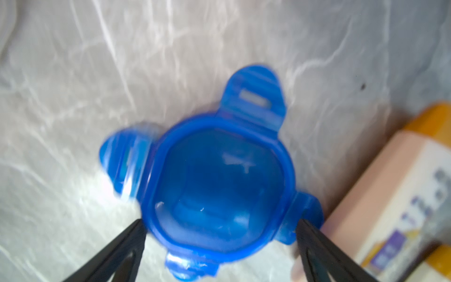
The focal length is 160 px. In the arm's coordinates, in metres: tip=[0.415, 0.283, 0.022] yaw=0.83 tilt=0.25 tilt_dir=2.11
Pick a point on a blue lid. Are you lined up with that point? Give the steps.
Blue lid: at (220, 186)
Spot straight below the gripper: (221, 227)
Gap right in the image ≈ -0.001 m
Gap up in the image ≈ 0.025 m
Image right, in the arm's axes = (cos(yaw), sin(yaw)) = (cos(0.83), sin(0.83)) = (0.675, 0.738)
Image up, in the arm's axes = (-sin(yaw), cos(yaw)) = (-0.738, 0.675)
Move = gap right · image right + gap up · image up = -0.001 · (0.675, 0.738) + 0.025 · (-0.738, 0.675) = (-0.019, 0.016) m
Target = tip + move = (0.415, 0.283) + (-0.019, 0.016) = (0.396, 0.299) m
Length of the move = √((-0.019)² + 0.016²) = 0.025 m
Lined up (within 0.02 m)? 0.025 ≥ 0.02, so no
